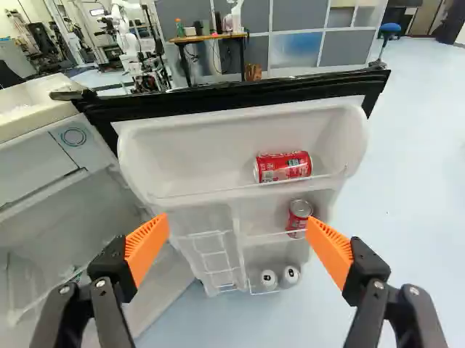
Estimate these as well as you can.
Question: Is the breadth of the red can smaller than 9 cm?
Answer: yep

Question: real length of the red can, in centimetres?
Answer: around 9.8 cm

Question: what is distance of the red can to the camera
Measure in centimetres.
Answer: Around 31.0 cm.

